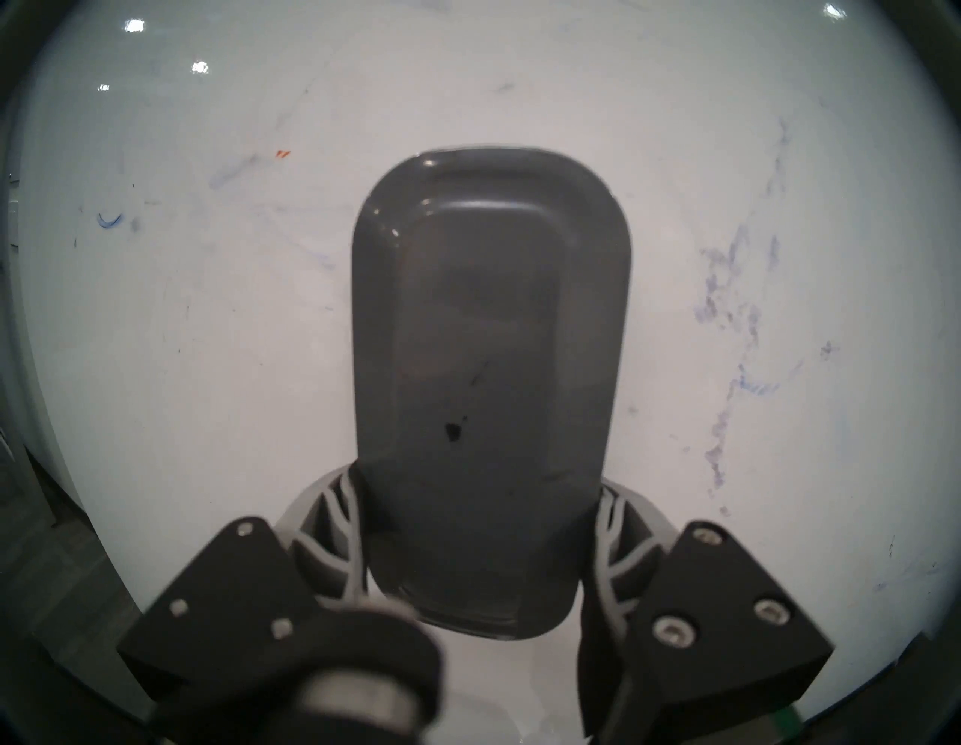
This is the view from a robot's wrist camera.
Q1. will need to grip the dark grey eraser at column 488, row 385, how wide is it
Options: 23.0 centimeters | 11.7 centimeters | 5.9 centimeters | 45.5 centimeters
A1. 5.9 centimeters

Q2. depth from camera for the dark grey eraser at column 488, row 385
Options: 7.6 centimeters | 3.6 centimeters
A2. 7.6 centimeters

